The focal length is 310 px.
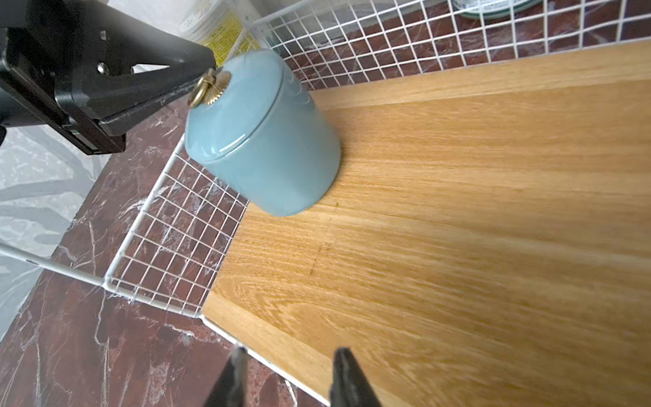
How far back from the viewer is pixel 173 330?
0.814 feet

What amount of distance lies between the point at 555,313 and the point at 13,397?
1.685ft

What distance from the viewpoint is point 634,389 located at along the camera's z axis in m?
0.115

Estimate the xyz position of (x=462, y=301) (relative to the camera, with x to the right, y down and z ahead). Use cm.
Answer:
(5.8, 3.9, 14.8)

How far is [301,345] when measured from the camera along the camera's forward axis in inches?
6.89

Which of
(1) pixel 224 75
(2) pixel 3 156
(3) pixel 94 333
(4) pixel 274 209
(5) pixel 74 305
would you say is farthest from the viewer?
(2) pixel 3 156

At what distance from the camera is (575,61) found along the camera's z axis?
168mm

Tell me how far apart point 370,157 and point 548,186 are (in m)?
0.092

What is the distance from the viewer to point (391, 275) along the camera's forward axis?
0.167 m

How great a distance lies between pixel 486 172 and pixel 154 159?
0.406 m

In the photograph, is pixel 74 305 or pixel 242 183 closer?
pixel 242 183

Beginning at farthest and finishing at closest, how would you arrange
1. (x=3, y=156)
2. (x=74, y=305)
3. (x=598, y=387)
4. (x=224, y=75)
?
(x=3, y=156)
(x=74, y=305)
(x=224, y=75)
(x=598, y=387)

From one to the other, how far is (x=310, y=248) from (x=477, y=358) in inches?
3.89

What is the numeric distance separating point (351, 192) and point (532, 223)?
3.63 inches

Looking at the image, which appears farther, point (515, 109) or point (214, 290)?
point (214, 290)

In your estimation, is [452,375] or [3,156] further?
[3,156]

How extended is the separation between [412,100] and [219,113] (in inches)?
4.93

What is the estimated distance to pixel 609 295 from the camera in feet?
0.416

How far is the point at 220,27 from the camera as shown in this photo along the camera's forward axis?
0.295 metres

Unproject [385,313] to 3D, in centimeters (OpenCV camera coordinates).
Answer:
(2.8, 4.9, 16.1)

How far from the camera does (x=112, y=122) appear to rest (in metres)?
0.176

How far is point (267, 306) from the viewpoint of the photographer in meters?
0.197

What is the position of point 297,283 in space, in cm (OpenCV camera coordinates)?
(-1.8, 4.5, 19.4)
